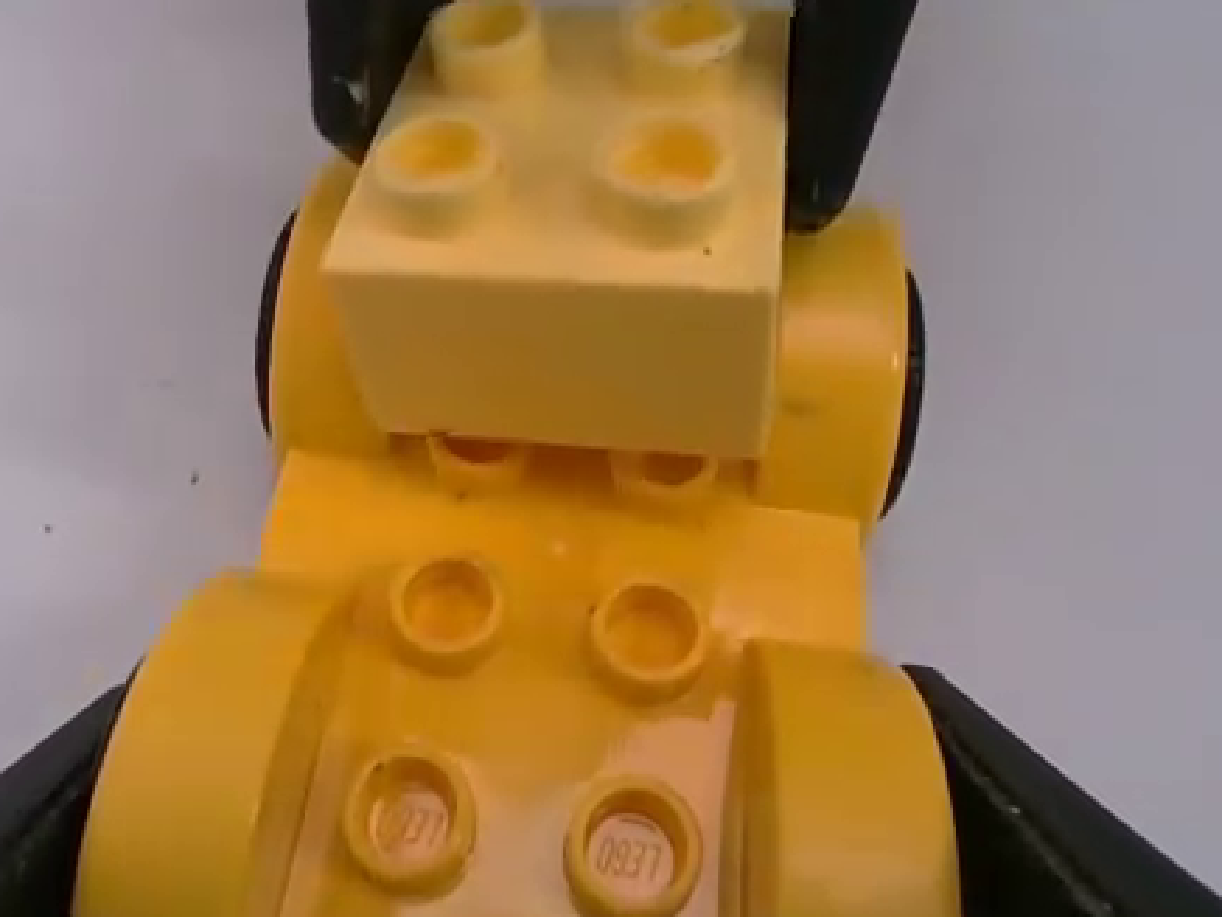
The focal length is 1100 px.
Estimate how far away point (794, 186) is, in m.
0.09
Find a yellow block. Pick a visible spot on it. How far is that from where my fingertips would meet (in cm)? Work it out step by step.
Where the fingertips would meet: pixel (514, 738), depth: about 9.5 cm
Yellow block: pixel (550, 262), depth: about 7.7 cm
Forward = object depth - fingertip depth = 7.7 - 9.5 = -1.8 cm
Right of the fingertips: about 0.2 cm
Down from the fingertips: about -4.0 cm
Total distance = sqrt(forward^2 + right^2 + down^2) = sqrt((-1.8)^2 + 0.2^2 + (-4.0)^2) = 4.4 cm
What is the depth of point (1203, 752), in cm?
10.4
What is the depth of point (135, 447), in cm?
12.3
